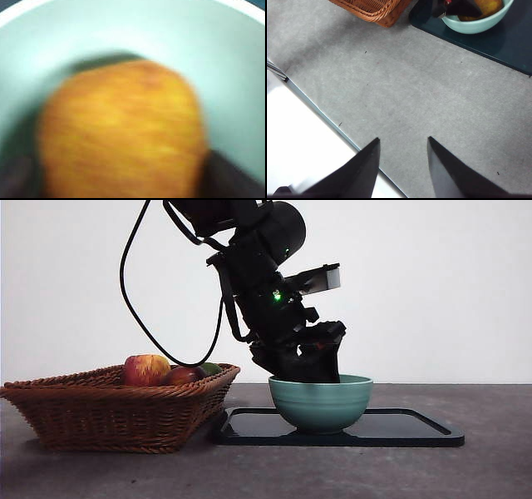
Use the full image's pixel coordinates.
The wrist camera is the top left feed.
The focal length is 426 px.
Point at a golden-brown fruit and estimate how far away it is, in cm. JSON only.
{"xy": [123, 118], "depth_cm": 10.8}
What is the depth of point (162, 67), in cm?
12.4
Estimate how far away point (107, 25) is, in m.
0.134
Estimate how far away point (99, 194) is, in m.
0.103
